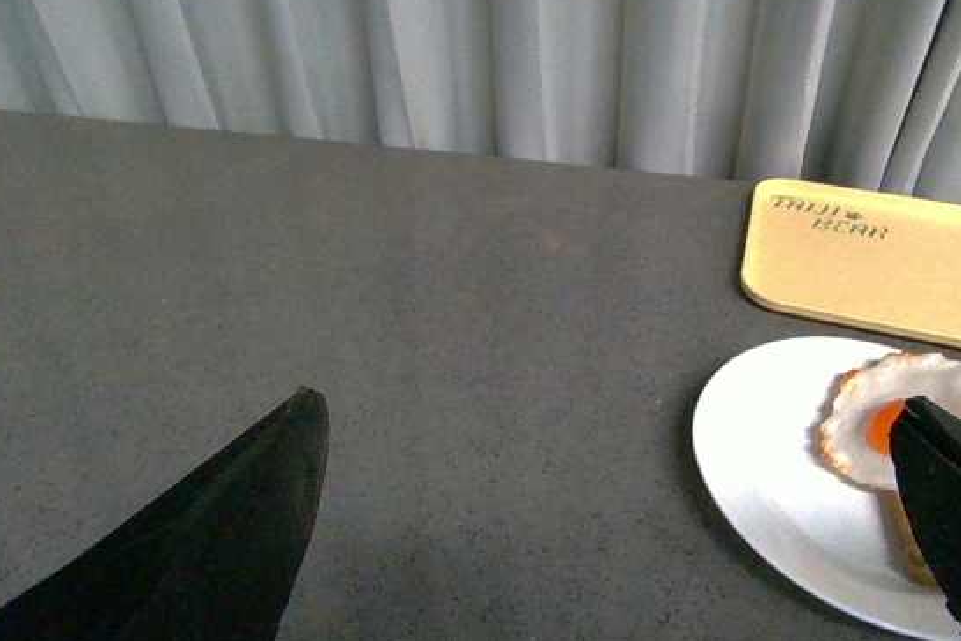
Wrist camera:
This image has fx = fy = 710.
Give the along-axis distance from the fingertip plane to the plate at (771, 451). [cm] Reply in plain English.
In the pointing direction, the distance still to close between the jaws and the plate at (771, 451) is 21.9 centimetres.
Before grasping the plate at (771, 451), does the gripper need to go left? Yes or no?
no
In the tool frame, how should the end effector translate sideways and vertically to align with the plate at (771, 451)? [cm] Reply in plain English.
To center the plate at (771, 451) on the tool axis, the gripper moves 12.5 centimetres to the right and 22.5 centimetres down.
